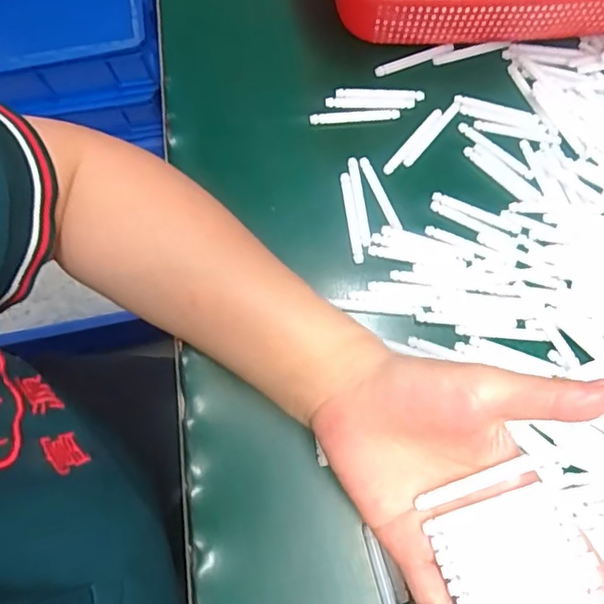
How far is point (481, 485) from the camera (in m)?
0.240
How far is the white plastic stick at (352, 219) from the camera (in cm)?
34.9
